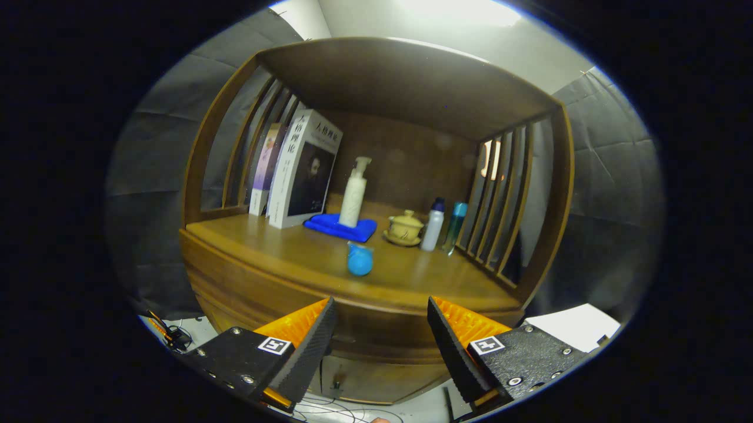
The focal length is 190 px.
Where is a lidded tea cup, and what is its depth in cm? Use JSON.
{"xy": [403, 228], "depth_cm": 40.5}
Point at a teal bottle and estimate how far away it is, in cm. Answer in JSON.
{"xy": [455, 225], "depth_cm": 43.4}
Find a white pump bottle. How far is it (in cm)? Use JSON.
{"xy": [353, 194], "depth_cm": 41.5}
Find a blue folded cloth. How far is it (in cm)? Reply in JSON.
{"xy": [340, 227], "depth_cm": 38.4}
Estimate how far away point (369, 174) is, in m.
0.515
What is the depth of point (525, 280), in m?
0.205
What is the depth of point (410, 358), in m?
0.183
